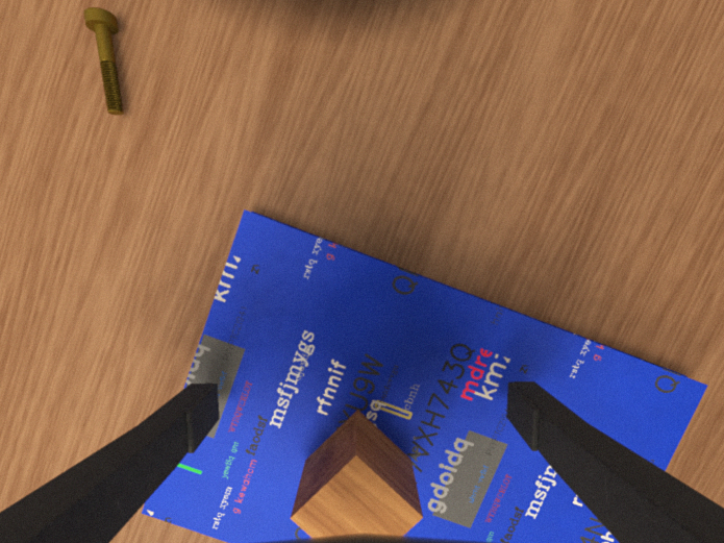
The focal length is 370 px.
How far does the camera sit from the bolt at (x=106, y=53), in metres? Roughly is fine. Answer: The bolt at (x=106, y=53) sits about 0.13 metres away.
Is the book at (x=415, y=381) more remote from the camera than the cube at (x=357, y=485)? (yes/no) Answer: yes
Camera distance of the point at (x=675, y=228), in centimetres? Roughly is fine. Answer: It's about 14 centimetres away.
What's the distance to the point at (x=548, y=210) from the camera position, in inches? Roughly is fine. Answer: 5 inches or so.
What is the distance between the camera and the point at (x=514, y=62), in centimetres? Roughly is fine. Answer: Close to 13 centimetres.
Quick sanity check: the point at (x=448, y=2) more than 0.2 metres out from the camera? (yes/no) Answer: no
